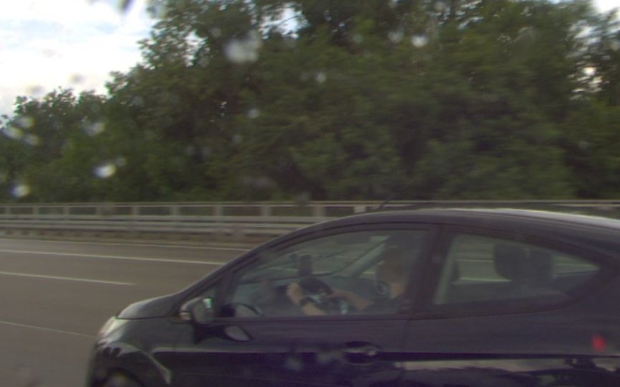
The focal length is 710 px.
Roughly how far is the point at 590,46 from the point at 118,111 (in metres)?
25.8

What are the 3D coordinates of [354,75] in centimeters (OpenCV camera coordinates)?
(160, -395, 2443)

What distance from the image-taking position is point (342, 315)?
3.34m

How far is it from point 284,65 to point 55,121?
48.2 meters

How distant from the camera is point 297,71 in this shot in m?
31.1

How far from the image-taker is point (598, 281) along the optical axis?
2.66 metres

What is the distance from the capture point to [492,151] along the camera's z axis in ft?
87.5

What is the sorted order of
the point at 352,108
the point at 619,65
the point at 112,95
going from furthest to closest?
the point at 112,95 → the point at 619,65 → the point at 352,108

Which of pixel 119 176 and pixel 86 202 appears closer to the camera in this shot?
pixel 119 176

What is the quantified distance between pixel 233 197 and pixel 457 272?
1198 inches

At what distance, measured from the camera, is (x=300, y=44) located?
112ft

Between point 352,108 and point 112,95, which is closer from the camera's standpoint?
point 352,108

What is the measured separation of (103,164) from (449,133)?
16659 mm

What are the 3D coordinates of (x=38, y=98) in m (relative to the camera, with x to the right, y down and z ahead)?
(-27.31, -9.39, 77.22)

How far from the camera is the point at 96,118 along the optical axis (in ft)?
132

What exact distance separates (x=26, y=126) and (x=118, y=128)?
47722 millimetres

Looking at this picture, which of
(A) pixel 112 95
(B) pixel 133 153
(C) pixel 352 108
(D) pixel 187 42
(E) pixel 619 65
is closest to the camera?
(C) pixel 352 108

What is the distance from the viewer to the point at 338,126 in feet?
94.5

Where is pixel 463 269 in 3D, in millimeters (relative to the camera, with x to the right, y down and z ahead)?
(622, 295, 2787)

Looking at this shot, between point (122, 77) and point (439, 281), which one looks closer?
point (439, 281)

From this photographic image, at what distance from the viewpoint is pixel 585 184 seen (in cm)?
2644

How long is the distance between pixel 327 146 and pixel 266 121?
5.78 meters

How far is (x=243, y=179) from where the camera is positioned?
29062mm
